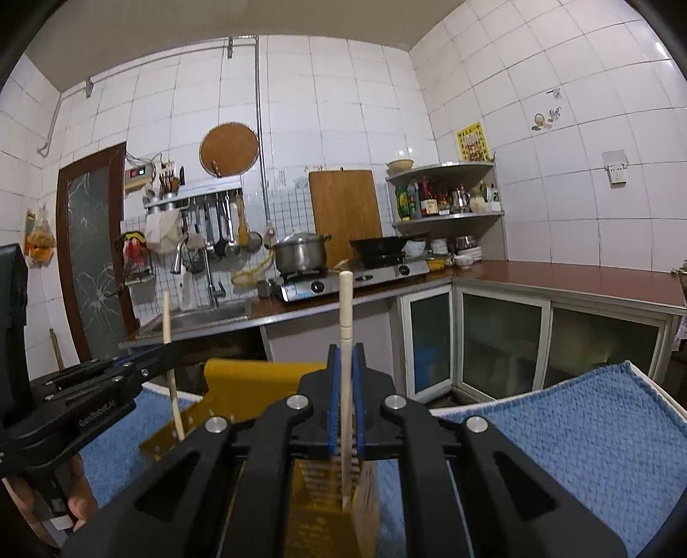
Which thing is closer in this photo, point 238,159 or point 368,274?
point 368,274

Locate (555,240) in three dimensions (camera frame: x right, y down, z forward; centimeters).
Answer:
(116.8, -23.1, 110.2)

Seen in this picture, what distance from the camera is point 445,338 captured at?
1268 millimetres

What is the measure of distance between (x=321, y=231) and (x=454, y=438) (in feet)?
5.055

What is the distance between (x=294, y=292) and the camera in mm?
1035

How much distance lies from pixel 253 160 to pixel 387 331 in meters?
1.200

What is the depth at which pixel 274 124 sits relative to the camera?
4.623 ft

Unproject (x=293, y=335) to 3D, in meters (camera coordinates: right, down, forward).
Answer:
(-0.205, 0.212, 1.031)

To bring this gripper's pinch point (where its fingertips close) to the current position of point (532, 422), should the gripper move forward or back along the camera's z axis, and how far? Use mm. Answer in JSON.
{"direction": "forward", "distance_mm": 104}

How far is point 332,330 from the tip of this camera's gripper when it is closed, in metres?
0.988

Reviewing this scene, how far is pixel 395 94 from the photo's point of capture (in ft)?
5.546

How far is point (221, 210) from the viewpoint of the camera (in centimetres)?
130.8

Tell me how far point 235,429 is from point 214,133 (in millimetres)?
1698

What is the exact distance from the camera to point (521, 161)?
3.884ft

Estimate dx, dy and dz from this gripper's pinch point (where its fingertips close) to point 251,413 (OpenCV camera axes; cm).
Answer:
(-7.1, 6.3, 4.3)

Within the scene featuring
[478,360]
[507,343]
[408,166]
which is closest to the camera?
[507,343]

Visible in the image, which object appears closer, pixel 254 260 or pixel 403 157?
pixel 254 260

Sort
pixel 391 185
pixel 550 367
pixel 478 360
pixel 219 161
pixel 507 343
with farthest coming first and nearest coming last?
pixel 391 185
pixel 219 161
pixel 478 360
pixel 507 343
pixel 550 367

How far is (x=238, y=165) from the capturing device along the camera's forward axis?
134.6cm

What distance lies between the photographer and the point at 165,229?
1119mm

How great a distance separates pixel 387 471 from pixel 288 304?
0.908 m

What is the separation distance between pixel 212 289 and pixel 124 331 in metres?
0.725

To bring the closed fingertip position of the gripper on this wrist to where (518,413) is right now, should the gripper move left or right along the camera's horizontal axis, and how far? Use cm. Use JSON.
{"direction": "right", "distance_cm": 22.6}

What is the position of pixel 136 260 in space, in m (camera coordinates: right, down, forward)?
(-1.170, -0.122, 1.146)

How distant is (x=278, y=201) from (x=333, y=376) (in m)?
1.518

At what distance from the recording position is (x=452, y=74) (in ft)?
4.598

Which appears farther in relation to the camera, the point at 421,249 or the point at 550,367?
the point at 421,249
